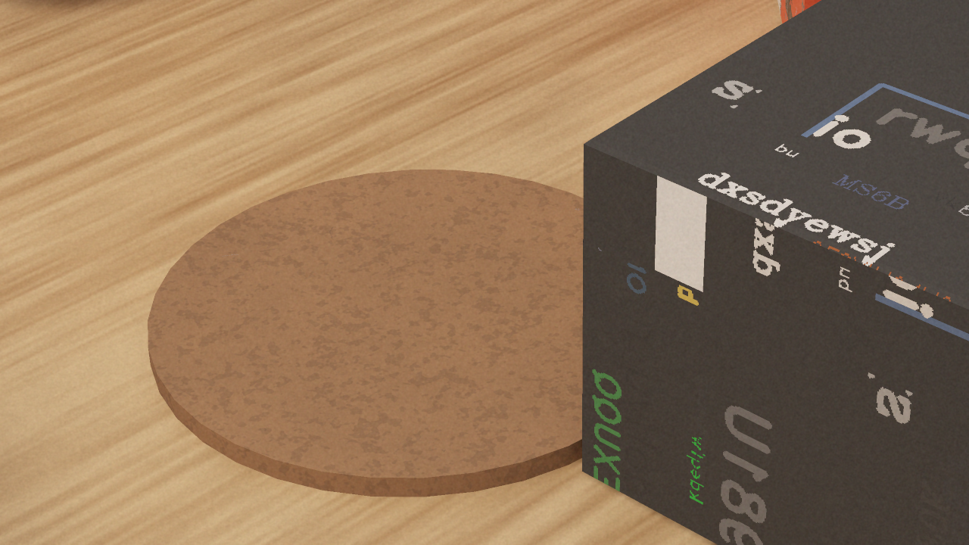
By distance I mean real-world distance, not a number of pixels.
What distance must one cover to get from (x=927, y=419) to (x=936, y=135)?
4.6 centimetres

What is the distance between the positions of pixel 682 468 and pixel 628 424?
0.011 m

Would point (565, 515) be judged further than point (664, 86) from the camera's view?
No

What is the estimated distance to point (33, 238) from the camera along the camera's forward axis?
424 mm

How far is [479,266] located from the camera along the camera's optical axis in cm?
40.5

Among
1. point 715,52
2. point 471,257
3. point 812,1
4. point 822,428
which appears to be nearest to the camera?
point 822,428

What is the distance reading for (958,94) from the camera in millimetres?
334

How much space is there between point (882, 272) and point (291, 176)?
0.173m

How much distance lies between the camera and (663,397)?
1.108ft

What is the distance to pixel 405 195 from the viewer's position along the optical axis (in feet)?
1.399

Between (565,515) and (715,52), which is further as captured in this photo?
(715,52)

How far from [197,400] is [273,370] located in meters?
0.015

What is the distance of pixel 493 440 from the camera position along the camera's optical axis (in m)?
0.362

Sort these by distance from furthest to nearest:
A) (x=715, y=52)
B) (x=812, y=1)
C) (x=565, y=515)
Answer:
(x=715, y=52)
(x=812, y=1)
(x=565, y=515)

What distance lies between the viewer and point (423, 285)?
40.0cm

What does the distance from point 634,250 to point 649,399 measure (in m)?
0.026

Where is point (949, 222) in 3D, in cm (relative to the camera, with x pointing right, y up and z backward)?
(6.4, 0.7, -30.4)

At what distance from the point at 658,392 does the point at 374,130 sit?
0.136 meters

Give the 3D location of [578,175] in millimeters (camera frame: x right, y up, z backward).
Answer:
(19, 19, -439)

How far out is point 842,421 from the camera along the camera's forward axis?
313 mm

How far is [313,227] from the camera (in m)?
0.418

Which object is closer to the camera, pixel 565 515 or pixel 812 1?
pixel 565 515

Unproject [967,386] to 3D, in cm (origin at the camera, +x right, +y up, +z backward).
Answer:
(6.5, -1.5, -29.4)
